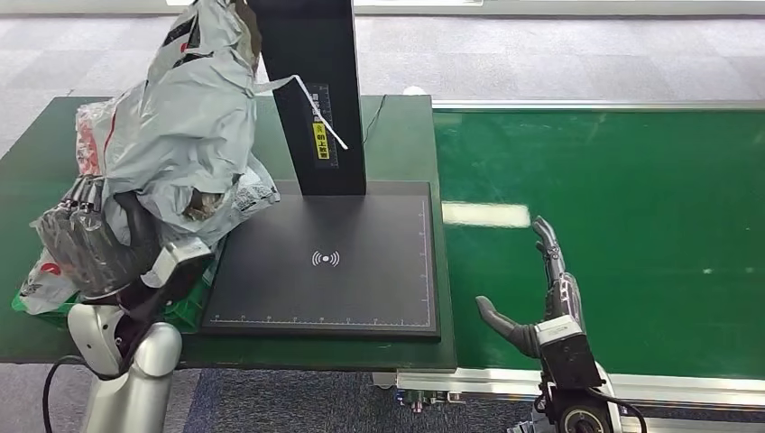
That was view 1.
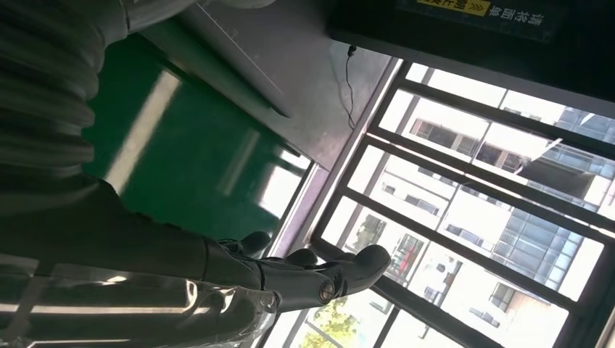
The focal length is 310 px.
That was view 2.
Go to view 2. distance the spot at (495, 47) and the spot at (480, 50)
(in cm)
1.7 cm
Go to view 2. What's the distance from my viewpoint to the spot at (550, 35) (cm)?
37.5 cm
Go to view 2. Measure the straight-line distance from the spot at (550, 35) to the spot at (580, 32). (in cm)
2.8 cm
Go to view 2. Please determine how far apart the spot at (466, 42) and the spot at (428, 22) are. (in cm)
6.3 cm
